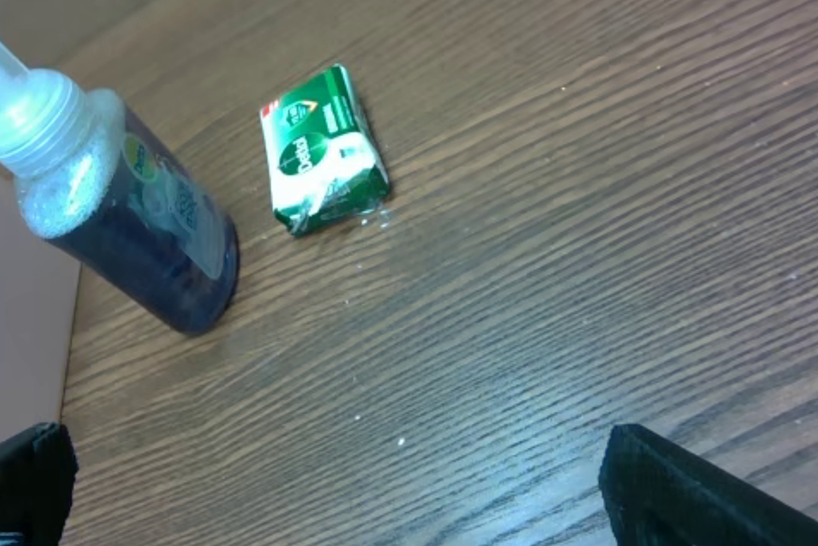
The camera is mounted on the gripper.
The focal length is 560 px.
the bottle located at (115, 205) left or right of hand: left
measured depth of the bottle located at (115, 205) (cm): 22.1
fingertip approach offset of the green soap packet located at (328, 177) (cm): 18.4
